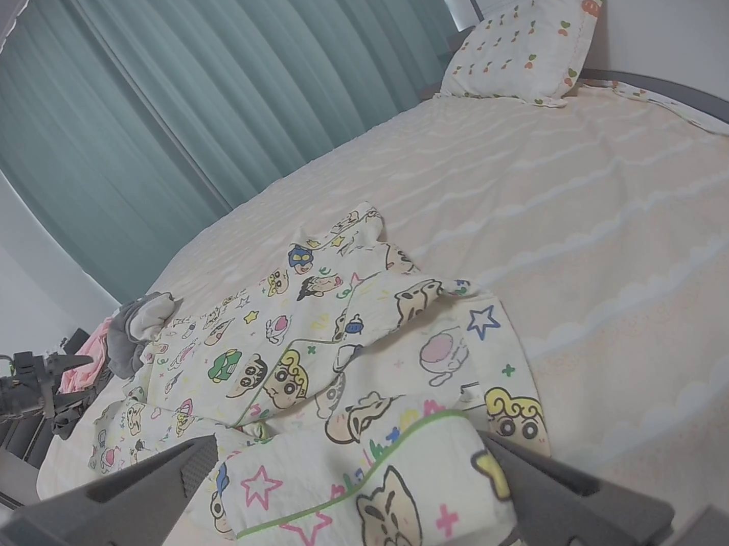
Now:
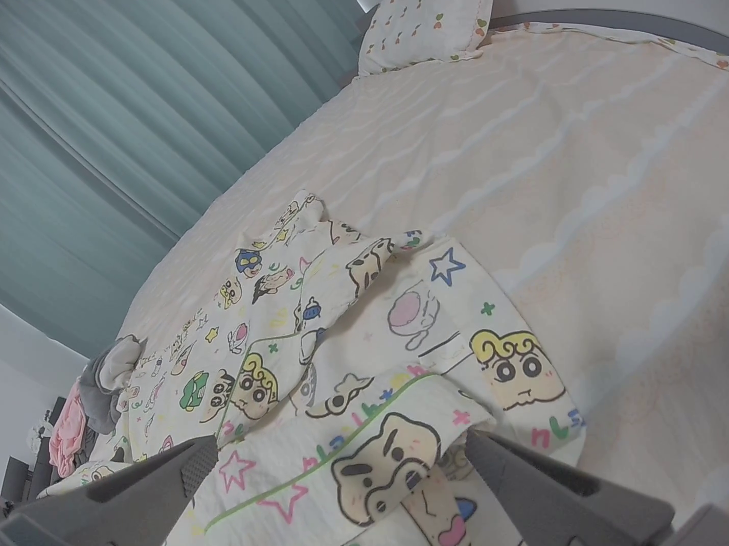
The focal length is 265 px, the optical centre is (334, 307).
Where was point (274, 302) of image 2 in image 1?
[319, 305]
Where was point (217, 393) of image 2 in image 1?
[248, 374]
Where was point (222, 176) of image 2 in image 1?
[285, 158]
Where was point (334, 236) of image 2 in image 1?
[389, 261]
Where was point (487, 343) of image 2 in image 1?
[499, 400]
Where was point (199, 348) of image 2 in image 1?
[236, 326]
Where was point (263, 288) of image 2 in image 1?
[310, 288]
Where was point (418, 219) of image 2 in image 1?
[469, 266]
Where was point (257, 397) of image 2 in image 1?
[287, 390]
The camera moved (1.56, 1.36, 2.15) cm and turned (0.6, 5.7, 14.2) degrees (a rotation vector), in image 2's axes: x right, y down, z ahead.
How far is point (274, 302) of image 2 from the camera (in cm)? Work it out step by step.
Same point in image 1: (319, 305)
Lens distortion: small
With the camera's turn undone = (319, 305) rotated by (-0.6, -5.7, -14.2) degrees = (293, 315)
Disparity in x = 293 − 274 = 19 px
Pixels from centre = 293 − 334 = -41 px
Depth = (focal length × move right − pixels from centre × move ahead) / disparity = (265 × 1.56 − (-41) × 2.15) / 19 = (413.4 − (-88.15)) / 19 = 501.55 / 19 = 26.4 cm
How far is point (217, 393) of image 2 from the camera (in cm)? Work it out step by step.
Same point in image 1: (248, 374)
Lens distortion: too large to triangulate
Depth by eye ≈ 22.8 cm
